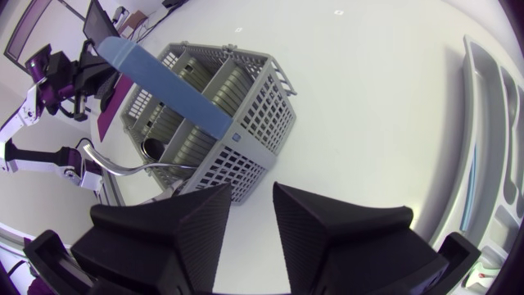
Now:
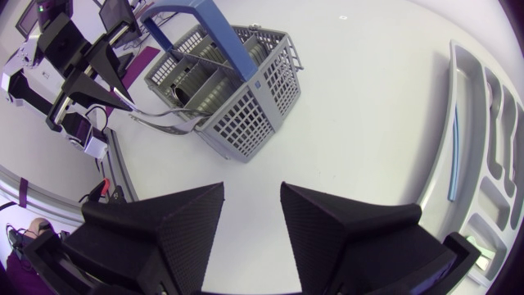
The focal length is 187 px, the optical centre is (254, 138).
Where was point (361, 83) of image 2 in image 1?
[367, 97]
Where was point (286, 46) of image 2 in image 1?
[271, 72]
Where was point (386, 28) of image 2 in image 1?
[389, 21]
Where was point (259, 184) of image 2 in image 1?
[257, 227]
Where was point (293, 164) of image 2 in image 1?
hidden
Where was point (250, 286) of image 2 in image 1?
out of view
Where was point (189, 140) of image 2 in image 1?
hidden
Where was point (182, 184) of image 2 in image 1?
hidden
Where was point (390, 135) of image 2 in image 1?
[401, 163]
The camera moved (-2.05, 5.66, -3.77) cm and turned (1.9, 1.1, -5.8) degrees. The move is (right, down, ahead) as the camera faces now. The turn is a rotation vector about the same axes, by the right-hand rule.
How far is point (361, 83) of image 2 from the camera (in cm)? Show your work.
In image 1: (367, 97)
Lens distortion: too large to triangulate
Depth by eye ≈ 25.9 cm
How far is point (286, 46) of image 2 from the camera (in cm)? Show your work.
In image 1: (271, 72)
Lens distortion: too large to triangulate
Depth by eye ≈ 19.6 cm
